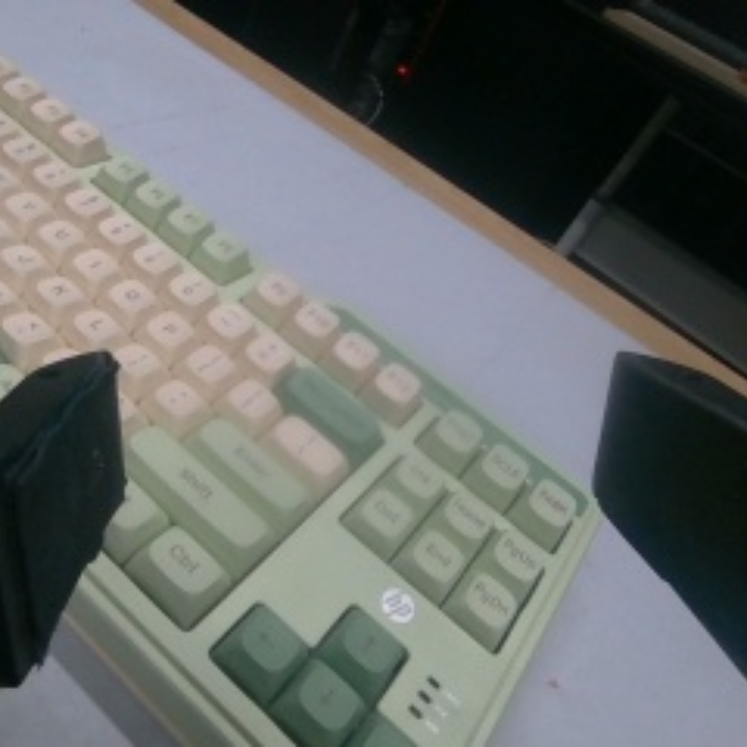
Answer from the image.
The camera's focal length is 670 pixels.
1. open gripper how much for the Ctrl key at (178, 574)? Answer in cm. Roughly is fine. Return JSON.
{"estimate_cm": 2}
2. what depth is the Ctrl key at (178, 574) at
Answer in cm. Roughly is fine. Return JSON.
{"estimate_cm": 17}
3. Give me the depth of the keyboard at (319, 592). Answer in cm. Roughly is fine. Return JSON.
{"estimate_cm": 18}
